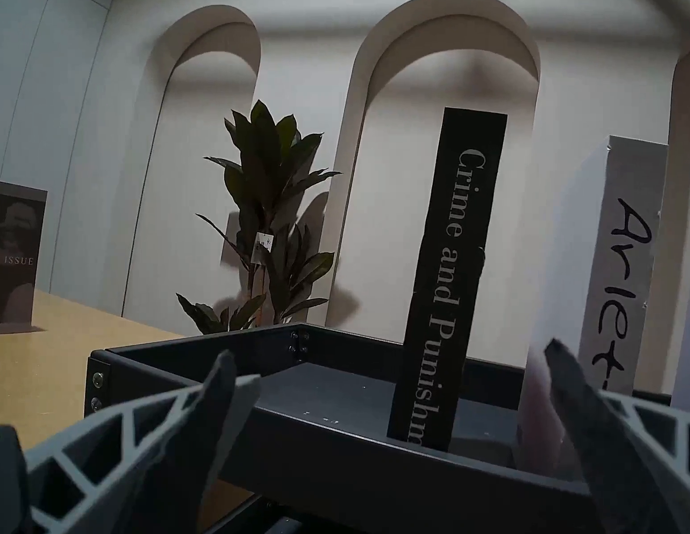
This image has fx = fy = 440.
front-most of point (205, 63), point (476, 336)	point (476, 336)
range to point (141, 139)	2.5 metres
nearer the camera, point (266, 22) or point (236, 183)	point (236, 183)
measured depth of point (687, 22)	1.3 metres
